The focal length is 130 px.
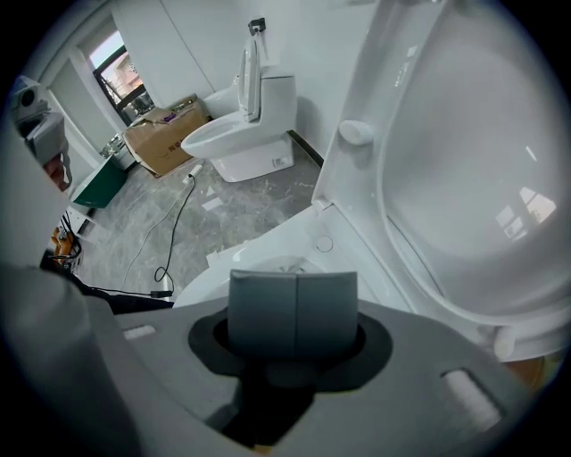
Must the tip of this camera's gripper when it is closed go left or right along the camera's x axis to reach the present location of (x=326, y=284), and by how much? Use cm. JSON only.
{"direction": "right", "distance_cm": 2.7}

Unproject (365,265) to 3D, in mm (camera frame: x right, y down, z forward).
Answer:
(137, 71, 211)

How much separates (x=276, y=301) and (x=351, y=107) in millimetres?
203

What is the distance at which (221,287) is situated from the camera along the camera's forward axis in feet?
0.856

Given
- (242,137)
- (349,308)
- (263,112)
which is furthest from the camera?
(242,137)

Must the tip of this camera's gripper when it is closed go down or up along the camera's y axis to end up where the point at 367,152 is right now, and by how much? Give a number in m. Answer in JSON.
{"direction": "up", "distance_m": 0.140}

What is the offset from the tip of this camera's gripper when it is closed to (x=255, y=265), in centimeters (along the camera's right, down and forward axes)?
(-5.7, 3.0, 16.1)

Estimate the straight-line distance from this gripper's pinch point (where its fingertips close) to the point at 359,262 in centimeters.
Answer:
17.5

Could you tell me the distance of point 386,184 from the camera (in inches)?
5.64

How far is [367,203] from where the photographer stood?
0.175m

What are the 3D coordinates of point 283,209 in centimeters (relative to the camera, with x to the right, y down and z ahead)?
(-2.2, -9.9, 83.6)

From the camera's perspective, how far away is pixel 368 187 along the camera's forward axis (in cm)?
16.1

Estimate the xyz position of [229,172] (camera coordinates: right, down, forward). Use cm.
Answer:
(-42.3, -38.8, 91.8)

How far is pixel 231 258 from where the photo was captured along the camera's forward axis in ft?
0.897

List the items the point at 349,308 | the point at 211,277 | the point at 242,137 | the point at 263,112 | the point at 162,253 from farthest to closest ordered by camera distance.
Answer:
the point at 162,253 > the point at 242,137 > the point at 263,112 > the point at 211,277 > the point at 349,308

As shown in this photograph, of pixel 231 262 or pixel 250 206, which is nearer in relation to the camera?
pixel 231 262

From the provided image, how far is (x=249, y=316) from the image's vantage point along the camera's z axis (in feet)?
0.195

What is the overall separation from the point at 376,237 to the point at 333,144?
0.502 feet

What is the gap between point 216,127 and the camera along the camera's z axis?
773 millimetres

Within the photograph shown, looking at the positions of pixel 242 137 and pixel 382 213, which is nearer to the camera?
pixel 382 213

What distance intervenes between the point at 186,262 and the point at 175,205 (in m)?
0.565

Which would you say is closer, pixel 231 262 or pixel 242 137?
pixel 231 262

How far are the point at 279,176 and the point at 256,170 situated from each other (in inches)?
6.98

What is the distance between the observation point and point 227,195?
0.930 m

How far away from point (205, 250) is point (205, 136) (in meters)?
0.777

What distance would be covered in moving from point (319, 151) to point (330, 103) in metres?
0.354

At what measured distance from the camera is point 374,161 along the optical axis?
0.440 ft
